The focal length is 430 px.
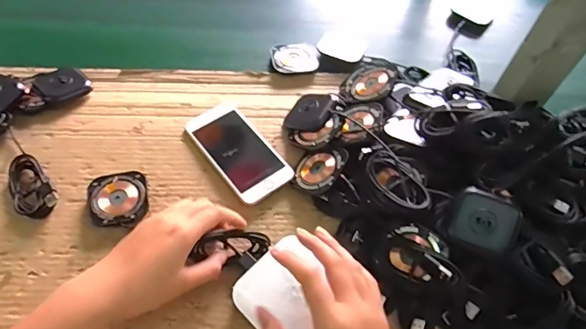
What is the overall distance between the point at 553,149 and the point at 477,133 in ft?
0.229

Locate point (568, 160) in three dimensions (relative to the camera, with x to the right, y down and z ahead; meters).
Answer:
(0.271, -0.004, 0.425)

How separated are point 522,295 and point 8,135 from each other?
1.847 feet

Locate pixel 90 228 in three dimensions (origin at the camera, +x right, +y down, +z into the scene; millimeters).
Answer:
(-207, 65, 441)

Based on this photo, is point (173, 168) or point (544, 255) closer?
point (544, 255)

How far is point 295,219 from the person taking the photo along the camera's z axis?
46.0 centimetres

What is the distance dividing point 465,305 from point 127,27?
0.616 m

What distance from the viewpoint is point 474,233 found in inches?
15.77

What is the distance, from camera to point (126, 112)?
52.5 cm

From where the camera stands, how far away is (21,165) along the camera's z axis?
466mm

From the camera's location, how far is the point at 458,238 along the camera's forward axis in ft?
1.327

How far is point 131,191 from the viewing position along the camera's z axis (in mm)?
461

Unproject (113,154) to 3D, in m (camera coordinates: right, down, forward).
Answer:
(-0.205, -0.012, 0.494)

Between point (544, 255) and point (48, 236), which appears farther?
point (48, 236)

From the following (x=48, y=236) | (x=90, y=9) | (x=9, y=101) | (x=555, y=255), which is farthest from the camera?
(x=90, y=9)

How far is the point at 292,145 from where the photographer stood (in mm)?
503

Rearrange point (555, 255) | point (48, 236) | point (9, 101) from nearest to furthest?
point (555, 255), point (48, 236), point (9, 101)

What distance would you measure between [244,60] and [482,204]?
416 mm

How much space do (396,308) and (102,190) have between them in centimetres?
32.1

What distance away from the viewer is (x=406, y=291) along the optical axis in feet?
1.330

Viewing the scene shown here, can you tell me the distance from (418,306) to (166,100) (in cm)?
37.5

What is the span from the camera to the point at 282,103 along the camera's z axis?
1.804 feet
